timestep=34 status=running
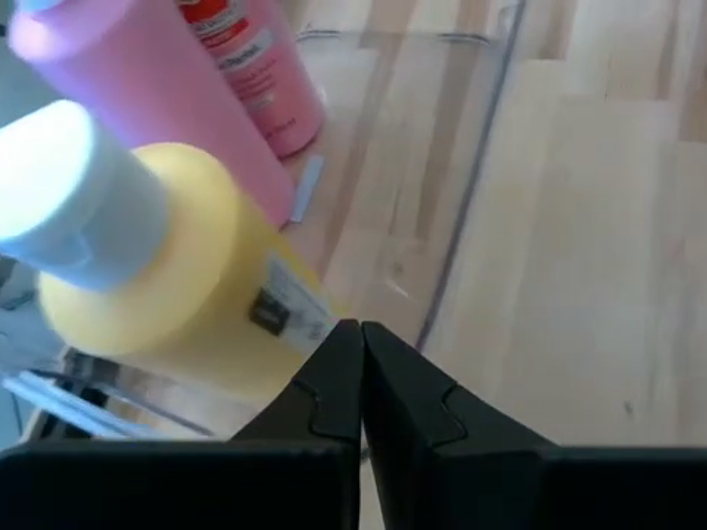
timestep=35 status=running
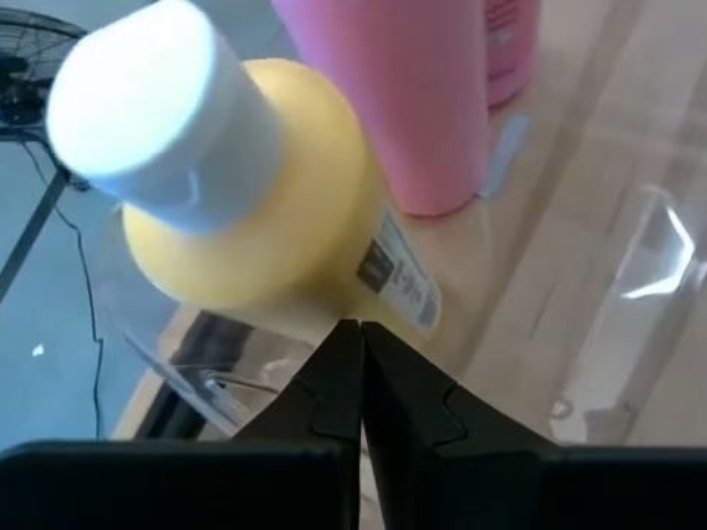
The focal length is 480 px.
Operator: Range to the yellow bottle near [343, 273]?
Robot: Close to 8.9 centimetres.
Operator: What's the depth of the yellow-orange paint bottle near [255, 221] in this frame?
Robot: Close to 7.6 centimetres.
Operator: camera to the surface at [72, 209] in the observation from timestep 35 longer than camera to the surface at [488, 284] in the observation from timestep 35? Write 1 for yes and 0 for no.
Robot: 1
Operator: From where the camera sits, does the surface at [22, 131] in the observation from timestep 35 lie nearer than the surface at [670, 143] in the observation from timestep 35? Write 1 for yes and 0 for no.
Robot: 0
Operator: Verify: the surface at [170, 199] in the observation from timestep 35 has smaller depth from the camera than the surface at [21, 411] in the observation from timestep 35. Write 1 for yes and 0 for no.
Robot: 1
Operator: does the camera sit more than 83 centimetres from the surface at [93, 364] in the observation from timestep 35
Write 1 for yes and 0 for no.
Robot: 1
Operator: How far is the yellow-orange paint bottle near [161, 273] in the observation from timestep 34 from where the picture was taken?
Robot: 8.8 centimetres.
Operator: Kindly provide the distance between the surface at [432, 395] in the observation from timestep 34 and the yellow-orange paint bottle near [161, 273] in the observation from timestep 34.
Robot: I'd say 5.4 centimetres.
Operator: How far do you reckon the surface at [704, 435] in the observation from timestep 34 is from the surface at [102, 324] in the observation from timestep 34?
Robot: I get 20.2 centimetres.
